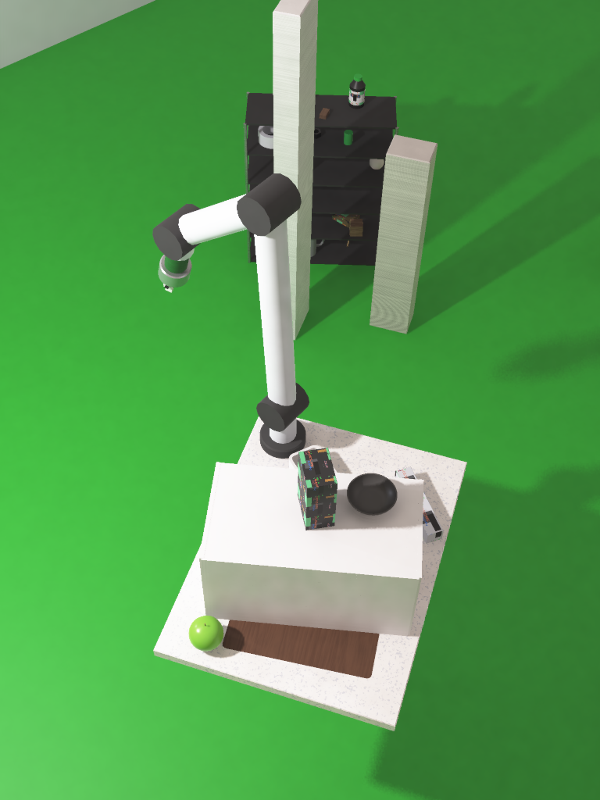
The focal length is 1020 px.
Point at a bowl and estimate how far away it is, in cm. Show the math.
Location: (372, 494)
Opposite edges: (355, 477), (388, 510)
Span in pixels = √((388 − 355)² + (510 − 477)²) = 47 px
Real span ≈ 10.7 cm
Distance = focal length × real span ÷ span in pixels = 1020 × 10.7 ÷ 47 = 232.2 cm
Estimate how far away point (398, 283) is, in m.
3.821
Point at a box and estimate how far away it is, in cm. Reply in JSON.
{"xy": [316, 488], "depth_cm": 213.9}
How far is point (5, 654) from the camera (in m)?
3.128
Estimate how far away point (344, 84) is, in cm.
510.3
